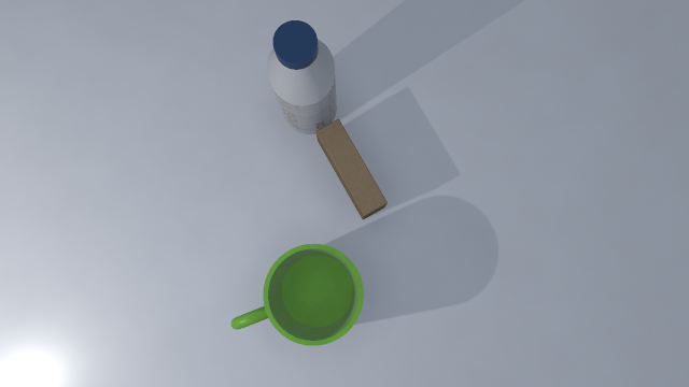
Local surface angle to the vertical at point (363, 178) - 90°
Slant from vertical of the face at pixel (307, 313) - 90°
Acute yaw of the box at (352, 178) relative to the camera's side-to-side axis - 61°
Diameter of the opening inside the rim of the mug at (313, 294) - 72 mm
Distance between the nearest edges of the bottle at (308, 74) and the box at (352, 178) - 6 mm
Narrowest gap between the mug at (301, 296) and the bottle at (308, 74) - 106 mm
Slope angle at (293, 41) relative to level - 0°
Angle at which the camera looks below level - 82°
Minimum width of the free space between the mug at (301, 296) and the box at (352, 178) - 38 mm
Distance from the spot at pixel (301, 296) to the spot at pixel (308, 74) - 207 mm
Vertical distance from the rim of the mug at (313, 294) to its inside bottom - 63 mm
